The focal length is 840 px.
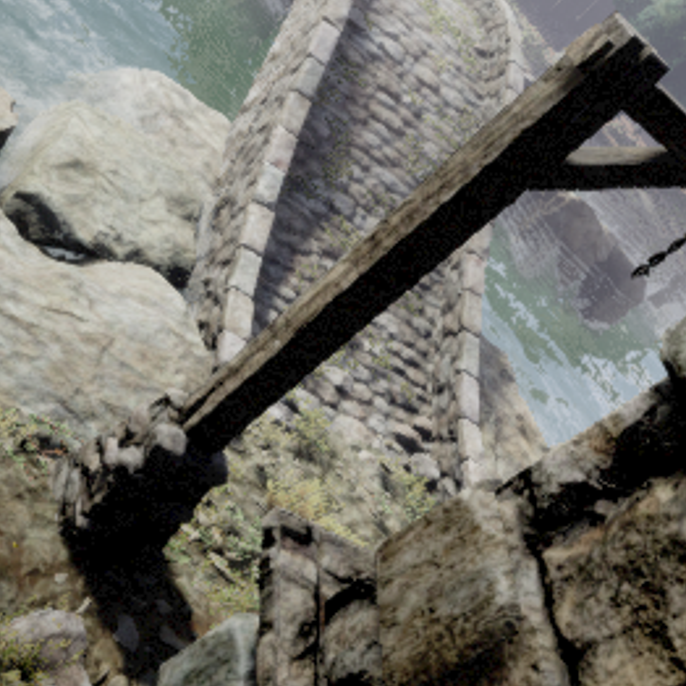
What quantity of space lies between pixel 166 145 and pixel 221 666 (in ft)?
31.1

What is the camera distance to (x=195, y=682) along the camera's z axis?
138 inches

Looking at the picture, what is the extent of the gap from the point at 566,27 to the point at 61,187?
46.2m

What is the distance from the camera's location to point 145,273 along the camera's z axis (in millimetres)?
9207

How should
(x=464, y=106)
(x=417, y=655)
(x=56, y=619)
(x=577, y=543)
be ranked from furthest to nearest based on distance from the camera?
1. (x=464, y=106)
2. (x=56, y=619)
3. (x=417, y=655)
4. (x=577, y=543)

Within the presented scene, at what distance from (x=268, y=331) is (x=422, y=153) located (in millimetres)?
9203

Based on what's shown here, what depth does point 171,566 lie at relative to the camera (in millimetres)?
6405

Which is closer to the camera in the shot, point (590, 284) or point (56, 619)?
point (56, 619)

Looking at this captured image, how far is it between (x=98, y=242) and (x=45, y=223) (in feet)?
2.14

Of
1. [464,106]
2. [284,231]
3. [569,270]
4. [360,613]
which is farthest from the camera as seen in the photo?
[569,270]

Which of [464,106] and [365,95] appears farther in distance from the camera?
[464,106]

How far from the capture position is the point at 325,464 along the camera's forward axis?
385 inches

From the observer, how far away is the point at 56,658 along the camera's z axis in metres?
4.96

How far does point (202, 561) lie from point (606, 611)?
494 cm

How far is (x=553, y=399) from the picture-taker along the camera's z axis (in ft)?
64.1

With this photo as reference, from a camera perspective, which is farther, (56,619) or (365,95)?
(365,95)

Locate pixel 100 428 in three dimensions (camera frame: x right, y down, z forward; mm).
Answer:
(-2084, 673, 7295)

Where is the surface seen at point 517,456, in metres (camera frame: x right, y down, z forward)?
(2.62, 1.61, 13.30)

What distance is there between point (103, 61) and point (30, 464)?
9.93 metres

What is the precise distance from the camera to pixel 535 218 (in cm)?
2486

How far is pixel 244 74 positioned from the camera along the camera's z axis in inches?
724

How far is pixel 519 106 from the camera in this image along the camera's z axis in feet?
13.5

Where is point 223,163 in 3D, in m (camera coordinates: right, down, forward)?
(-1.81, -2.75, 12.28)
